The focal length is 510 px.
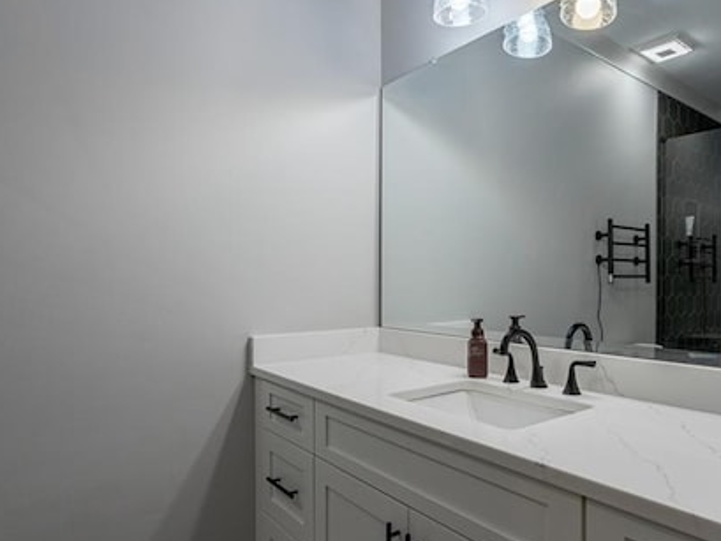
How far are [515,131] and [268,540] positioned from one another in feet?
5.26

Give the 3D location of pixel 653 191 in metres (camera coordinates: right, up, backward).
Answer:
(0.75, 0.20, -1.21)

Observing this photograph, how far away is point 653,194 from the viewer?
1.21 meters

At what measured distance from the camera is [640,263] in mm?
1237

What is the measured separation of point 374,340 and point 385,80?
1.06 m

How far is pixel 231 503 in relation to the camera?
1750 mm

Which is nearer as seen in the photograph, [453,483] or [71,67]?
[453,483]

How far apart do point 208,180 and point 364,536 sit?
115 cm

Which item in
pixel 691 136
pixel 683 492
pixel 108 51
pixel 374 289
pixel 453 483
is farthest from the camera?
pixel 374 289

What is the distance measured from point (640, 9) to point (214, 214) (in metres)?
1.37

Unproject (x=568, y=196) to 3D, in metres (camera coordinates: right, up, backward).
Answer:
(0.66, 0.23, -1.54)

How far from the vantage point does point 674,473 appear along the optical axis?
71 centimetres

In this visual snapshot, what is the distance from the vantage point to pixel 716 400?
100cm

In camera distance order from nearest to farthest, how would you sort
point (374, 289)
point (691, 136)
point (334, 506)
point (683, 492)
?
point (683, 492), point (691, 136), point (334, 506), point (374, 289)

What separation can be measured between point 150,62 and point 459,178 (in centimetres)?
108

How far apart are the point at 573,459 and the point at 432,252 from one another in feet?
4.08

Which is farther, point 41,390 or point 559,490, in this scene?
point 41,390

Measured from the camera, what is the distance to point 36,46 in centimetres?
149

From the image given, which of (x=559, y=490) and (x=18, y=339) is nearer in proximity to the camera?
(x=559, y=490)

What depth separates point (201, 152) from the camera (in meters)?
1.70

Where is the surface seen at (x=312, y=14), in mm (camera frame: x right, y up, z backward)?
(-161, 941, -1934)

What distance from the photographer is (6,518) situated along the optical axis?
4.77 feet

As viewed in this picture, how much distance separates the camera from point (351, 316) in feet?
6.56
